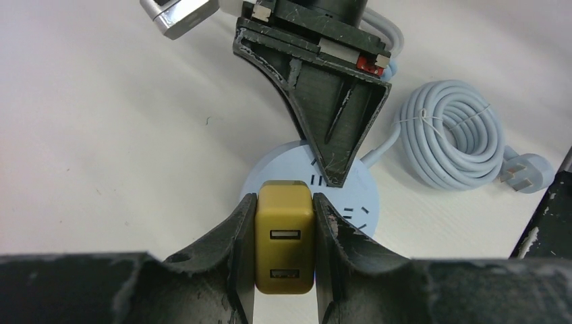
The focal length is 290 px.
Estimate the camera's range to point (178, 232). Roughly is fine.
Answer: 10 inches.
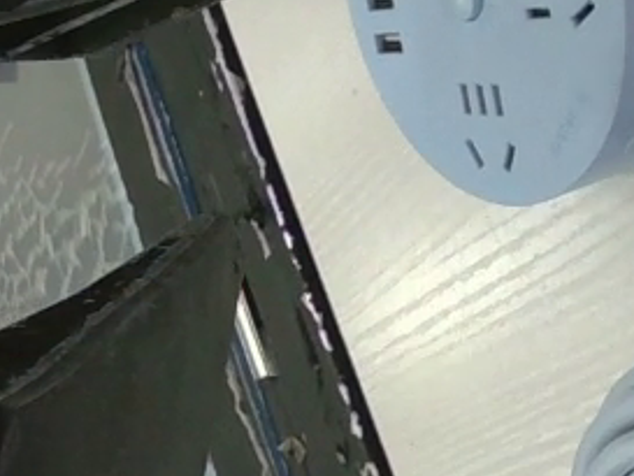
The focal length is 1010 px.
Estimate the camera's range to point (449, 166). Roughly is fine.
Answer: 10 inches.
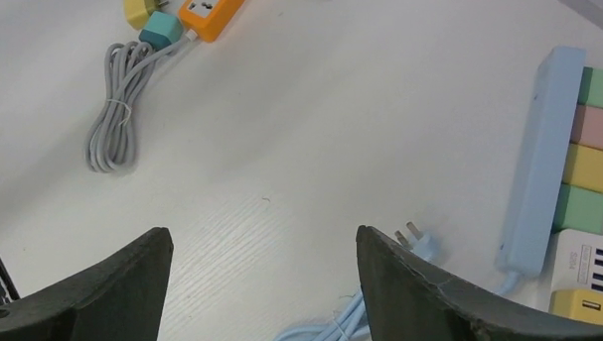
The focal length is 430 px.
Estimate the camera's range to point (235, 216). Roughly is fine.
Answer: 19 inches.
